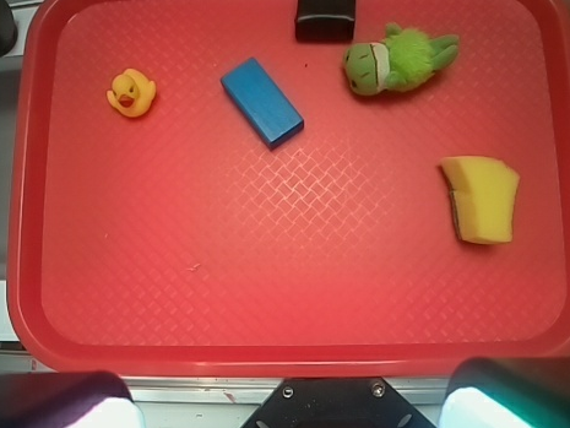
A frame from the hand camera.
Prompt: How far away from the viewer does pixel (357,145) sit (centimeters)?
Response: 29.8 centimeters

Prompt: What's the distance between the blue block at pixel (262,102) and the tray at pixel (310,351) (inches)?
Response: 7.0 inches

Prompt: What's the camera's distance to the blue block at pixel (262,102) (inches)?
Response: 11.5 inches

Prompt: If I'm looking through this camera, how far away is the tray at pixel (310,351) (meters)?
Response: 0.268 meters

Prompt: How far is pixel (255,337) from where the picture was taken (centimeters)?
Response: 27.4 centimeters

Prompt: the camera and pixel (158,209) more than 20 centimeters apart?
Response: yep

